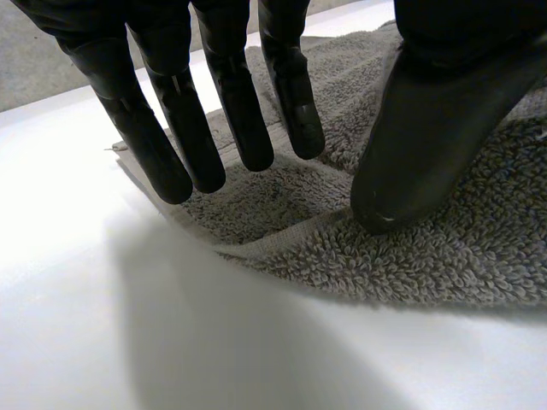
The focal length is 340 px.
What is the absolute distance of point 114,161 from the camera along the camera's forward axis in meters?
0.35

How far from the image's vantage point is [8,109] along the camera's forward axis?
1.781ft

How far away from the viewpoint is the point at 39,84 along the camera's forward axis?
557mm

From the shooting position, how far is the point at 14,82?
537 mm

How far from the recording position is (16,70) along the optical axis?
53.3 cm

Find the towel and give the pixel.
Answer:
[444,248]

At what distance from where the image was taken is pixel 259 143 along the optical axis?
20.7 cm

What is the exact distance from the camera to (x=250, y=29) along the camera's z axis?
728mm
